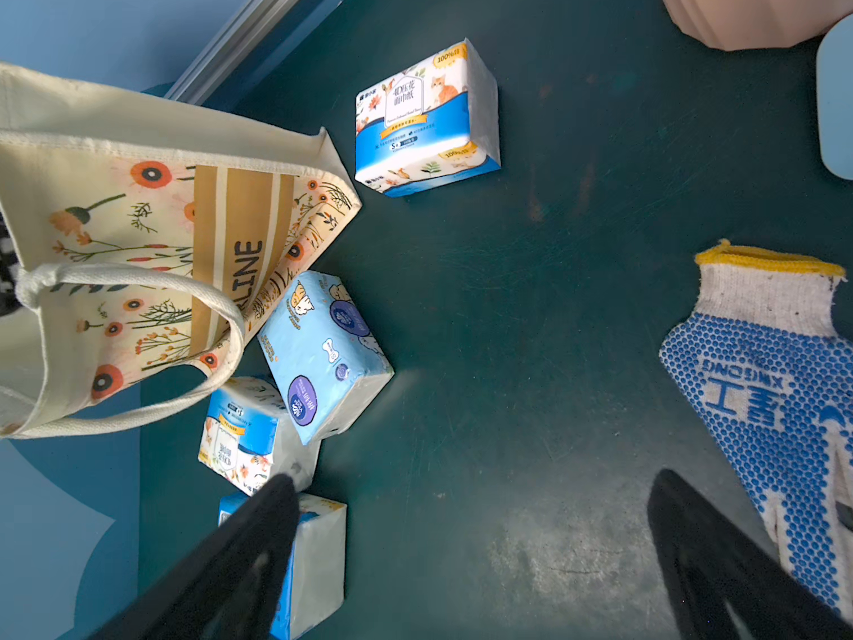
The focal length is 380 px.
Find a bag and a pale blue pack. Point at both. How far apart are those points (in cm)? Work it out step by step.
Bag: pixel (173, 207), depth ~ 33.5 cm
Pale blue pack: pixel (331, 368), depth ~ 36.7 cm
Difference in the image plane ~ 19.0 cm
Depth difference = 36.7 - 33.5 = 3.2 cm
Distance = sqrt(difference in the image plane**2 + depth difference**2) = sqrt(19.0**2 + 3.2**2) = 19.3 cm
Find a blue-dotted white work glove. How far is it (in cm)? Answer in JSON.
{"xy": [792, 399], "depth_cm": 22.9}
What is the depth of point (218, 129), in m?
0.361
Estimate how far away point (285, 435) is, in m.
0.397
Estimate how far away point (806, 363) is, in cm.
22.9
